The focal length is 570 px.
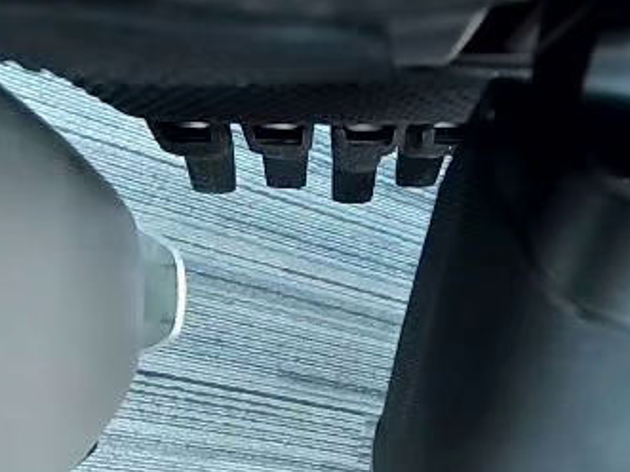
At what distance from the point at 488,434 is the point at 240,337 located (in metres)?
0.476

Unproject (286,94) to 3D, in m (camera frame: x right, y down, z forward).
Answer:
(-0.003, -0.016, 0.069)

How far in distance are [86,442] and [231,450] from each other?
42.5 centimetres

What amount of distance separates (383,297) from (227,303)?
0.519 feet

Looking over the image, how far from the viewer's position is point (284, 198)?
0.540 m

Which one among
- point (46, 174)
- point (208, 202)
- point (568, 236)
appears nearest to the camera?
point (568, 236)

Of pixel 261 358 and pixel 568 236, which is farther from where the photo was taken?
pixel 261 358

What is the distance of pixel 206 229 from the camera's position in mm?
512

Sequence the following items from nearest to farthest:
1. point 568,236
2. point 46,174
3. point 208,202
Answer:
point 568,236 → point 46,174 → point 208,202

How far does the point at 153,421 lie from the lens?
0.478 meters

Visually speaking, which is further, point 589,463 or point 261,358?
point 261,358

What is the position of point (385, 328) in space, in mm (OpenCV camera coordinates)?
(71, 93, 563)

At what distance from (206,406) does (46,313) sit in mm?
438

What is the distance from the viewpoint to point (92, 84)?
0.071 metres

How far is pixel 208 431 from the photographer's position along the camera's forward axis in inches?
19.41

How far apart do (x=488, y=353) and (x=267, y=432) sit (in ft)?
1.629

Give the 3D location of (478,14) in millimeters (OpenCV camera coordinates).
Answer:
(14, -19, 50)

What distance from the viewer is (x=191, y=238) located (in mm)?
506

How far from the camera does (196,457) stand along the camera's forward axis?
48.7 centimetres

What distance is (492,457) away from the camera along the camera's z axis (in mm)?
50

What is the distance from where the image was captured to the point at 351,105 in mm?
70
